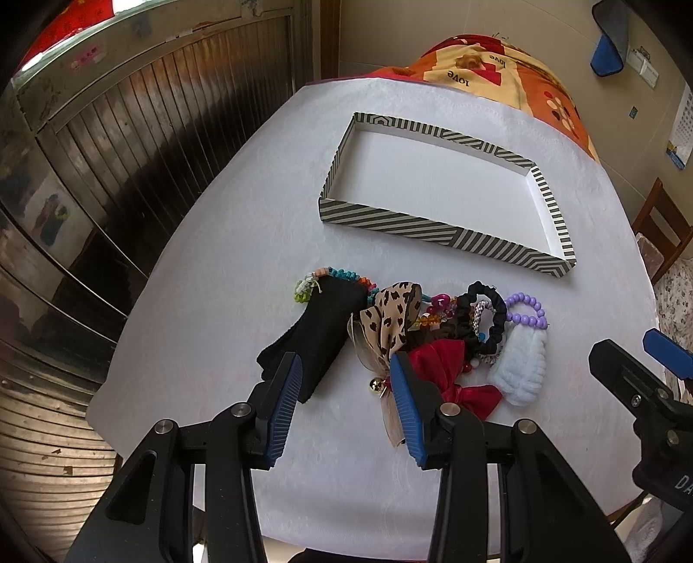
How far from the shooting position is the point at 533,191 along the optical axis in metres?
0.350

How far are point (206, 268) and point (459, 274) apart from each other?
272 mm

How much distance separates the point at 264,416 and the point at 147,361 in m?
0.223

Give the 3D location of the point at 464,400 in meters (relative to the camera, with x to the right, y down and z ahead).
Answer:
(0.094, 0.087, 0.184)

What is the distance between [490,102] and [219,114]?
548 millimetres

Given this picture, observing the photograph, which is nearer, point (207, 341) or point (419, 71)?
point (207, 341)

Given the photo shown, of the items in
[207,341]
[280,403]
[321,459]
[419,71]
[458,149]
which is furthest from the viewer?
[419,71]

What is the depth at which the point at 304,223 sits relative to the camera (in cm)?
28.9

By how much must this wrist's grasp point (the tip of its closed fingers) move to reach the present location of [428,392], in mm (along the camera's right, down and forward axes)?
(29, 2, -44)

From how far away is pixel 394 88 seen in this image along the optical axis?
410mm

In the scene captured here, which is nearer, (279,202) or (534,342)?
(534,342)

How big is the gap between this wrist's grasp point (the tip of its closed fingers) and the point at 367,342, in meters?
0.079

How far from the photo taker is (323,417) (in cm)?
20.0

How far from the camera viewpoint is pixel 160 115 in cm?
26.2

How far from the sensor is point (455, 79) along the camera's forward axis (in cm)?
41.2

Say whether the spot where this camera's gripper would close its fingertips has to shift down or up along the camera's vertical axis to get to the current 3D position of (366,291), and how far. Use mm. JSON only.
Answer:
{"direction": "up", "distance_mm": 34}

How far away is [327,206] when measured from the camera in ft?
0.871

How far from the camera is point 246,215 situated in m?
0.292

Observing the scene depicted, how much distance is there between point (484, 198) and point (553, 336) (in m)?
0.212

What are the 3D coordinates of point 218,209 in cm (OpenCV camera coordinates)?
(-16.1, -10.2, 29.6)

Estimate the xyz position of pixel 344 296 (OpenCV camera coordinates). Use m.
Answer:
(-0.002, 0.005, 0.213)

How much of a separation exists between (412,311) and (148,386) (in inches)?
10.20

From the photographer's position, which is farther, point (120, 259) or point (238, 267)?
point (120, 259)

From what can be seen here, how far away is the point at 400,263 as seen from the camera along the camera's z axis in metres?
0.270

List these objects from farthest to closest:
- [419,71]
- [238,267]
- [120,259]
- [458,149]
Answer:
[419,71], [458,149], [120,259], [238,267]

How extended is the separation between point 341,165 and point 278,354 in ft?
0.834

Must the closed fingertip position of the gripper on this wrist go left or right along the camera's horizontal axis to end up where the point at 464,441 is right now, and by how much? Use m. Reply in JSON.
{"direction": "right", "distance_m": 0.033}
